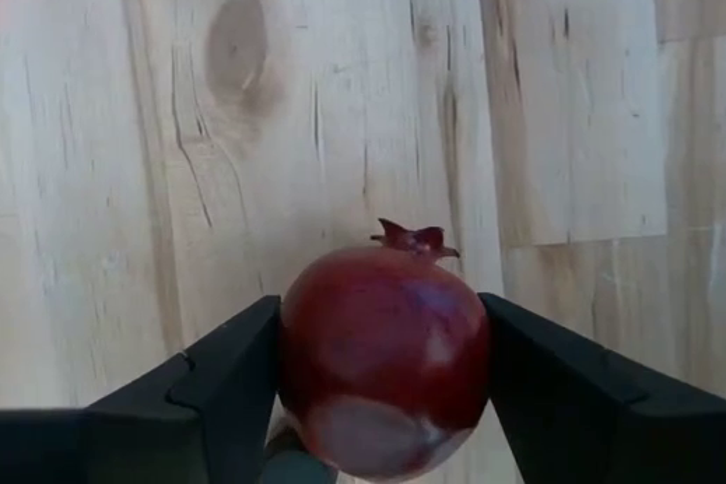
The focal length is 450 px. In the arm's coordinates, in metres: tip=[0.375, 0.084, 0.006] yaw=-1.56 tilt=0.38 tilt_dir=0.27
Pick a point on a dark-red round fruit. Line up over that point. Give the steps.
Dark-red round fruit: pixel (385, 351)
Where the gripper would land: (385, 309)
Error right in the image ≈ 0.000 m
Error up in the image ≈ -0.002 m
Image right, in the arm's axes = (cos(yaw), sin(yaw)) = (cos(-1.56), sin(-1.56)) = (0.011, -1.000)
Image up, in the arm's axes = (-sin(yaw), cos(yaw)) = (1.000, 0.011)
Move = error right · image right + error up · image up = 0.000 · (0.011, -1.000) + (-0.002) · (1.000, 0.011) = (-0.002, 0.000) m
New position = tip + move = (0.375, 0.084) + (-0.002, 0.000) = (0.373, 0.084) m
Length of the move = √((-0.002)² + 0.000²) = 0.002 m
Lined up already (within 0.02 m)? 0.002 < 0.02, so yes
